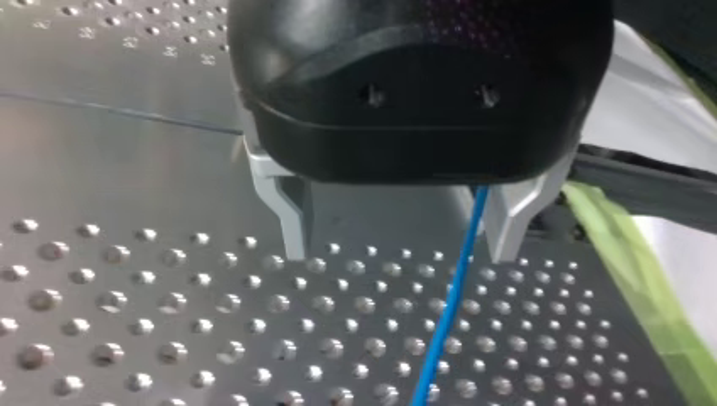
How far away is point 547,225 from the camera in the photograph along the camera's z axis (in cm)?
32.6

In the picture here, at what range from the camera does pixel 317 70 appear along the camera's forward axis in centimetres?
7.5

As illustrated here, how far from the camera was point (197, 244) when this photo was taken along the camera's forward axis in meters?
0.208

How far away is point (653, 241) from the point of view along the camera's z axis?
0.359 metres

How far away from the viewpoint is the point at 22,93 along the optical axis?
219 millimetres

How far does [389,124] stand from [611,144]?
435 mm

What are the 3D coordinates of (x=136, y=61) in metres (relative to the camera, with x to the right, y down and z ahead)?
(-0.116, -0.080, 0.262)

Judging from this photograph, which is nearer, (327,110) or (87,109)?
(327,110)

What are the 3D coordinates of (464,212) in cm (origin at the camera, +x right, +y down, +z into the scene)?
(5.8, -0.4, 30.0)

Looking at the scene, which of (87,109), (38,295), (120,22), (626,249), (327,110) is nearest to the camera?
(327,110)

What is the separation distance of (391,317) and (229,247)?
0.250 feet

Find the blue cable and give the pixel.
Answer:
(448,312)

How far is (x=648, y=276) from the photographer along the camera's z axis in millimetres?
334

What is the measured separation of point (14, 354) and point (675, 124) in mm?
650

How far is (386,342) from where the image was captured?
0.712 feet

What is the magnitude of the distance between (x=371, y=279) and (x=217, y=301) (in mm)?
71

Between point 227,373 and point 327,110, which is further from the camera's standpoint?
point 227,373

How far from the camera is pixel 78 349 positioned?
164 mm
